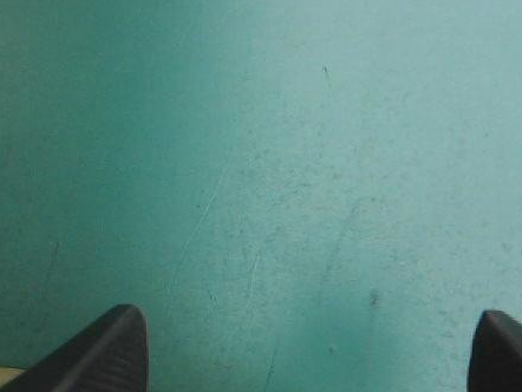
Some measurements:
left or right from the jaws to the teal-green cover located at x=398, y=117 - right
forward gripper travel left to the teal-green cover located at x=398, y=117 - 25 centimeters
